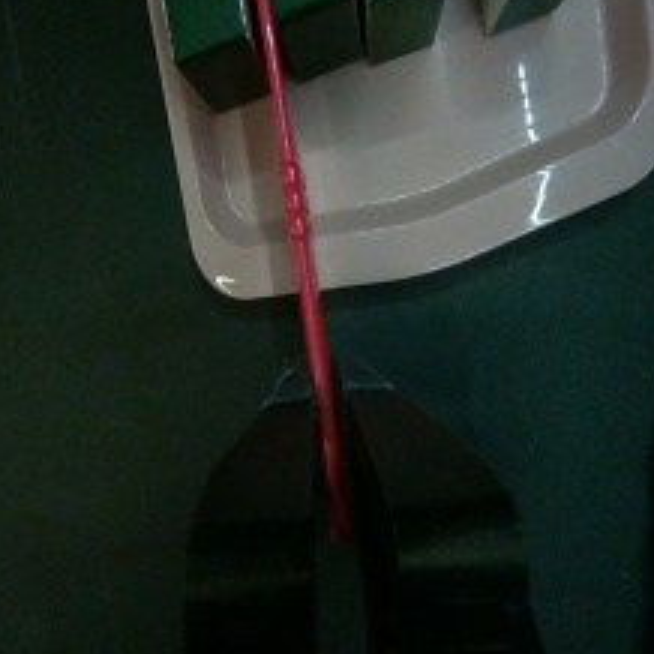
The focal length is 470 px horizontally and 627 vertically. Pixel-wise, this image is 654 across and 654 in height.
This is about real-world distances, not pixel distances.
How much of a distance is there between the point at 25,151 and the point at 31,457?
7.2cm

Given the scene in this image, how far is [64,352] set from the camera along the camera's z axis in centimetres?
14.2

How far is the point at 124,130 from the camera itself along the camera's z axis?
13.9 centimetres

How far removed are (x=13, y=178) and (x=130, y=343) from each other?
5.3 cm

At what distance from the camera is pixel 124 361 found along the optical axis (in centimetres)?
14.1

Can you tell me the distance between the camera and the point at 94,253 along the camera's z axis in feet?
0.461

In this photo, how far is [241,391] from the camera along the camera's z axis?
0.139 m

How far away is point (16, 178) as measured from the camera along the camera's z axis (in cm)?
14.1

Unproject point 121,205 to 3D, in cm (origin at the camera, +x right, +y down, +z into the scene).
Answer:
(-6.2, -2.7, 13.9)

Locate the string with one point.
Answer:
[283, 169]

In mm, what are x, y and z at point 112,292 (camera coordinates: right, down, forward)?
(-65, -8, 140)

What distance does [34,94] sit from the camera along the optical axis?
0.140m

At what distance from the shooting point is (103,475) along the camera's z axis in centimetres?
14.3

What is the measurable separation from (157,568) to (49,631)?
0.041 meters

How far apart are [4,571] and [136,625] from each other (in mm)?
46
